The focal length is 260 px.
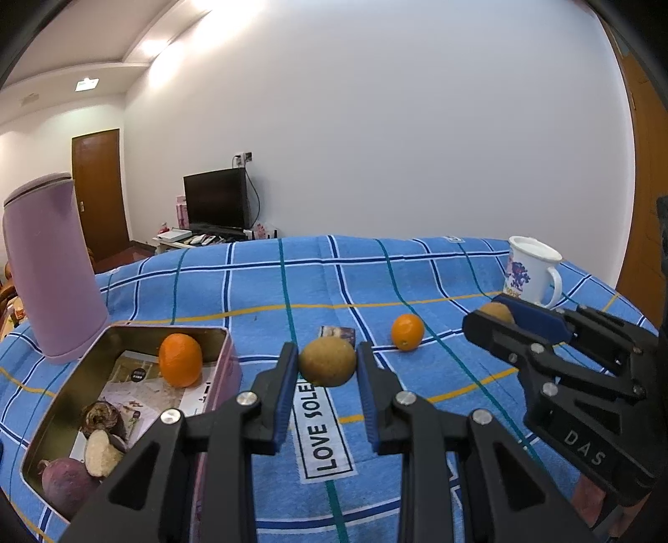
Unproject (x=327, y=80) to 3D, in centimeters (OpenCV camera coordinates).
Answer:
(0.0, -120.6, 114.4)

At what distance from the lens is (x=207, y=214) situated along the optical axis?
1.820 m

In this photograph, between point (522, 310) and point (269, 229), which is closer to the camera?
point (522, 310)

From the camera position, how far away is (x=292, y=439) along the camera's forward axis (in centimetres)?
15.9

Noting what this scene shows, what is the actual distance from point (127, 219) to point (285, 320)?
4335mm

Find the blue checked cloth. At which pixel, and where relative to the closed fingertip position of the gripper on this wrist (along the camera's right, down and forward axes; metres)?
(418, 272), offset (0.138, -0.056, 0.240)

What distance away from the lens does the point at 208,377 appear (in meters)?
0.204

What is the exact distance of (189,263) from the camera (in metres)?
0.335

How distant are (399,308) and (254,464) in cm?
24.8

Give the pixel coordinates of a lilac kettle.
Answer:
(54, 272)

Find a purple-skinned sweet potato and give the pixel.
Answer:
(69,485)

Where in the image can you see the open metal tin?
(221, 368)

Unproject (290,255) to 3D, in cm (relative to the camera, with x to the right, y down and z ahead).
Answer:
(-5.3, -4.5, 36.3)

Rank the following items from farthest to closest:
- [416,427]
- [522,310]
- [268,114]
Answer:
[268,114] → [522,310] → [416,427]

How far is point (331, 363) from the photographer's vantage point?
0.108 m

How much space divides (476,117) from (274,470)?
1.423 metres

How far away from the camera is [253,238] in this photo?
1.561m

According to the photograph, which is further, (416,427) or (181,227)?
(181,227)

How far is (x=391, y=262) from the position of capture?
1.219 ft

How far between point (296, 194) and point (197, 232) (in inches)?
39.12

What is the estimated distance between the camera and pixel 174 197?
2.209 m

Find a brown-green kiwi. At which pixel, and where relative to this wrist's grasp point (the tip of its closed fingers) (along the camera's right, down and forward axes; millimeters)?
(328, 361), offset (1, -2, -22)
